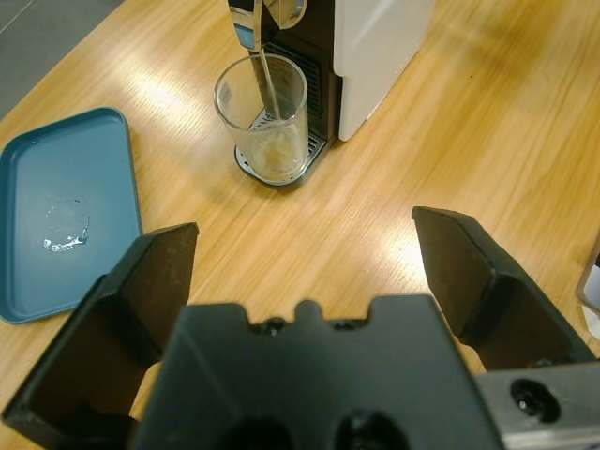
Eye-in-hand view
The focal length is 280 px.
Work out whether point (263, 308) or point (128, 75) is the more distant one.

Point (128, 75).

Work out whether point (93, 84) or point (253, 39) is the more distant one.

Point (93, 84).

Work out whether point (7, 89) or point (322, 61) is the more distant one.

Point (7, 89).

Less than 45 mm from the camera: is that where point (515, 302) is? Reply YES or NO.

NO.

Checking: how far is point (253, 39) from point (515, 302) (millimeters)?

196 mm.

